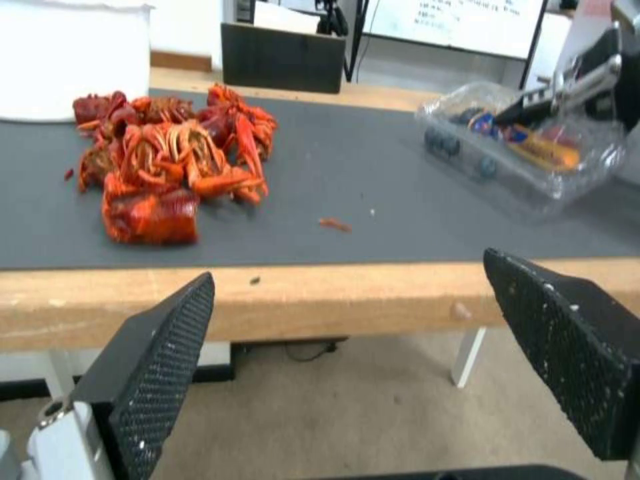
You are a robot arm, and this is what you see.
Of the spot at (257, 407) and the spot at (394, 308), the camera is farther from the spot at (257, 407).
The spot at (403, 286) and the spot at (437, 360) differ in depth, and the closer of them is the spot at (403, 286).
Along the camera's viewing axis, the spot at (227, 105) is 35.3 centimeters out.
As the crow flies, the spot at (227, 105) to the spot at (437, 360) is 114.4 centimeters.
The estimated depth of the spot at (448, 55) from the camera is 281.9 centimeters.
